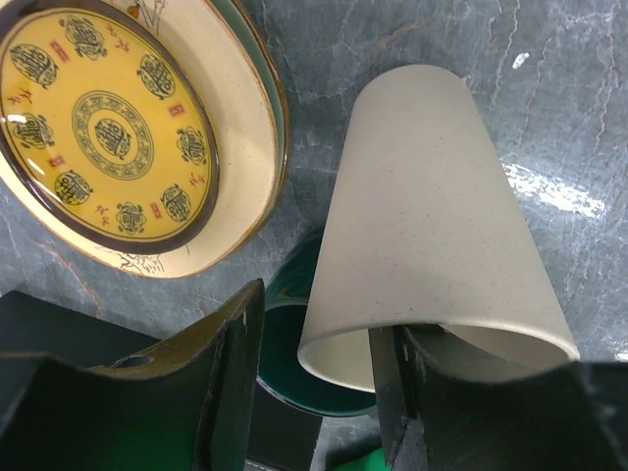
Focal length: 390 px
Q1. does moving the beige cup at (428, 244) to the yellow patterned plate at (108, 139) mean bringing it closer to the camera or farther from the camera?
A1. farther

Q2. Relative to the beige cup at (428, 244), where is the dark green mug at (282, 375) along the camera's left/right, up/down and forward/back axes? Measure in inches.
A2. left: 2.1 inches / down: 3.2 inches / forward: 5.0 inches

Q3. Going by the photo, to move the yellow patterned plate at (108, 139) to where the beige cup at (428, 244) is, would you go right or left?
A3. right

Q4. Moving the yellow patterned plate at (108, 139) toward the beige cup at (428, 244): up or down, as seen in the picture?
A4. down

